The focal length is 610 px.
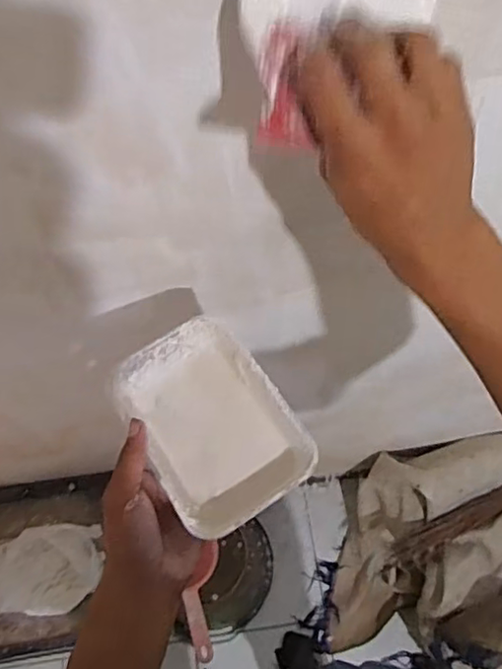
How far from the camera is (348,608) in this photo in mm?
1337

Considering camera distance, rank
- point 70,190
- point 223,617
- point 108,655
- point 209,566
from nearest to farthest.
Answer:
point 108,655 → point 70,190 → point 209,566 → point 223,617

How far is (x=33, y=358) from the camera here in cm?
72.1

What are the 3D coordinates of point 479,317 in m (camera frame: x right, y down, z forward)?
(0.132, -0.010, 0.352)

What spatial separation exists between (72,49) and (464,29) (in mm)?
253

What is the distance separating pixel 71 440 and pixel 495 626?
767 millimetres

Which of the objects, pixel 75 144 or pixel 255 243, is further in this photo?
pixel 255 243

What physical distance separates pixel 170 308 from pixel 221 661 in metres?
0.954

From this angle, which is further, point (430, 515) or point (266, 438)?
point (430, 515)

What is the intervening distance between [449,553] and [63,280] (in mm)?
928

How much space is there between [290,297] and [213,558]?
612mm

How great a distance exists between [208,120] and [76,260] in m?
0.202

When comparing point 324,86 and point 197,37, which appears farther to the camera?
point 197,37

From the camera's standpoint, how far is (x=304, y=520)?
143.3cm

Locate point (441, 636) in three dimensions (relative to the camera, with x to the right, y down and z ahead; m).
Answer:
(0.352, 0.559, 1.115)

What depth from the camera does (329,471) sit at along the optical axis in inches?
57.00

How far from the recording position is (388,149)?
32.6 centimetres

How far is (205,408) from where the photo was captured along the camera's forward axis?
1.754 feet

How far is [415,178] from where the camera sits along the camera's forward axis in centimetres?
33.5

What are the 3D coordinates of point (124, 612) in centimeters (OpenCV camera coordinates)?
(-9.2, 20.3, 44.4)

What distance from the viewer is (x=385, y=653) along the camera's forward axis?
129.1 cm

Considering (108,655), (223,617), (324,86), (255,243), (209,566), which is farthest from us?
(223,617)

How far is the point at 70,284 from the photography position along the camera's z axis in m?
0.599
